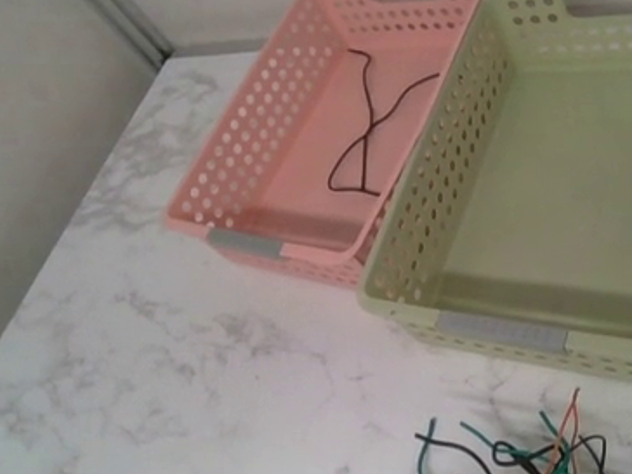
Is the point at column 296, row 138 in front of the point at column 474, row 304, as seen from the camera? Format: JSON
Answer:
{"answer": false}
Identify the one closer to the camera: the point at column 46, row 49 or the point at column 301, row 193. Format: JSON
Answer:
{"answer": "point at column 301, row 193"}
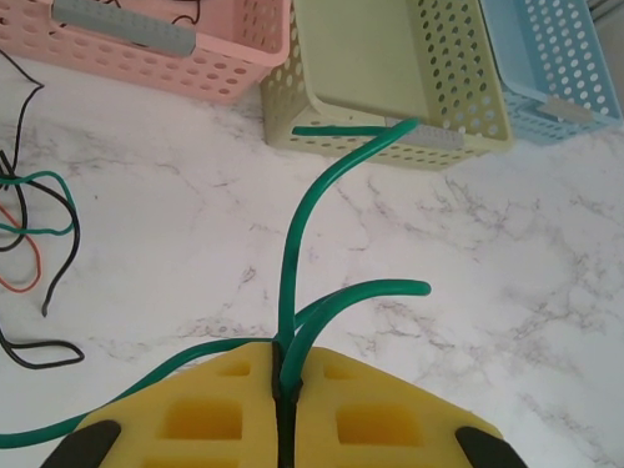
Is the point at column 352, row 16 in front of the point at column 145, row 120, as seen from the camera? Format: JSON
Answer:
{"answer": false}
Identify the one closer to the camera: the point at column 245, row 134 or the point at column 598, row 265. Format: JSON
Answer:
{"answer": "point at column 245, row 134"}
